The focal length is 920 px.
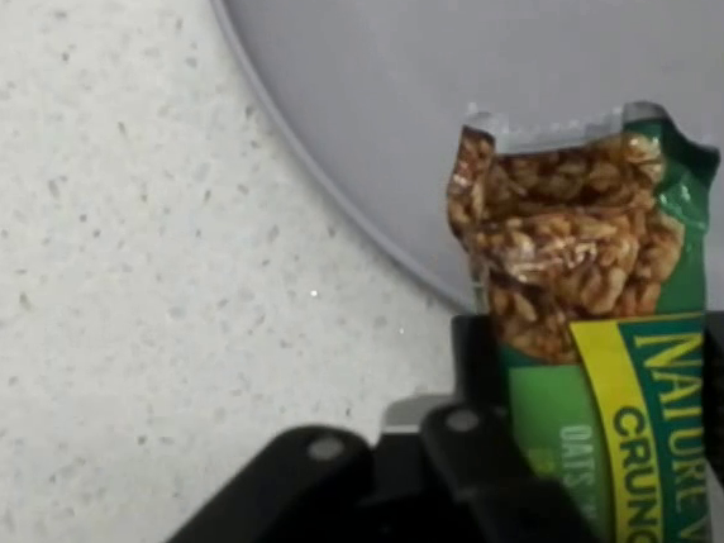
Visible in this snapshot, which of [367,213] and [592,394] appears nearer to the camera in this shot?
[592,394]

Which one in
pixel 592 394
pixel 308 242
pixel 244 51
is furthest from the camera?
pixel 308 242

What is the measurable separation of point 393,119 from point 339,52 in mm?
20

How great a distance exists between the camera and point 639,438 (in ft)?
0.480

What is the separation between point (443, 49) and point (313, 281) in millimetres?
64

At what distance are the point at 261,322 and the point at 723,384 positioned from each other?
0.386ft

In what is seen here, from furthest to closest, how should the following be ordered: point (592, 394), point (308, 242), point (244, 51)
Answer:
1. point (308, 242)
2. point (244, 51)
3. point (592, 394)

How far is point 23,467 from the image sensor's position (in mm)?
234

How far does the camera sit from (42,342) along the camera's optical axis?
9.13 inches

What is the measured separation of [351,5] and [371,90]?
20 millimetres

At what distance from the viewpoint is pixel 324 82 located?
0.702 feet

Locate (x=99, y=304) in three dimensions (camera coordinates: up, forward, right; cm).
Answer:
(-0.8, 23.1, -6.4)

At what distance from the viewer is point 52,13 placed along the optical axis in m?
0.226

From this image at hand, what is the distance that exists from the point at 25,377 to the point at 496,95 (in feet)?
0.438

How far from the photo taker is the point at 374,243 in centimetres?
22.6

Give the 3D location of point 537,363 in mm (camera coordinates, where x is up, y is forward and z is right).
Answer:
(-15, 151, 29)

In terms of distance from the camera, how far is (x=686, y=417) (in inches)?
5.82

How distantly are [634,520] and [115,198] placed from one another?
144mm

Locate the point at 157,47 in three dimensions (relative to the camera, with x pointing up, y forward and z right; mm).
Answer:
(54, 225, -49)

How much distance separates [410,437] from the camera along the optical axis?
13.3 centimetres

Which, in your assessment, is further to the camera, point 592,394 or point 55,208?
point 55,208

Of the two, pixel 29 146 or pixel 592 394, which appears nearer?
pixel 592 394

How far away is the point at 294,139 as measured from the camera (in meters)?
0.208
